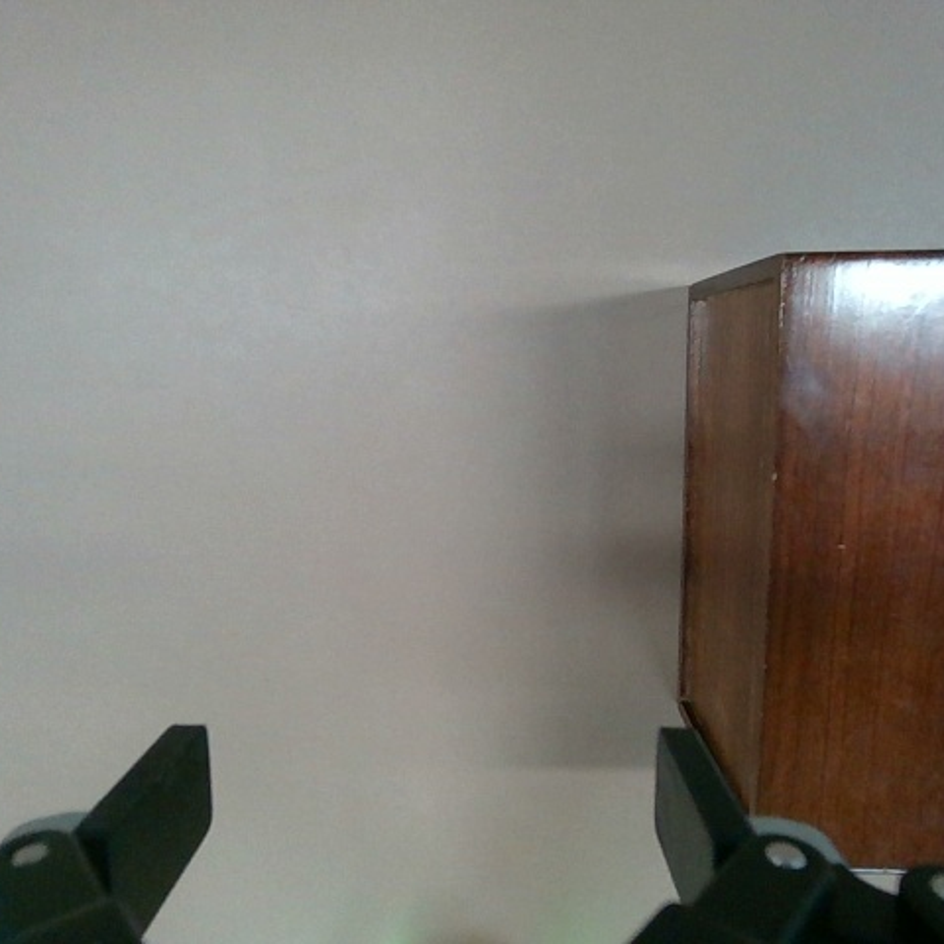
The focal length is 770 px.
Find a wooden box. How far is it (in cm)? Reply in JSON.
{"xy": [907, 571], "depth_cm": 40.3}
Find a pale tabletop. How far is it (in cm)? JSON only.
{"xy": [238, 394], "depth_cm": 61.9}
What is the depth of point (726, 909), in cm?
8.7
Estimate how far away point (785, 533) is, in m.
0.402
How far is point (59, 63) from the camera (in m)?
0.583
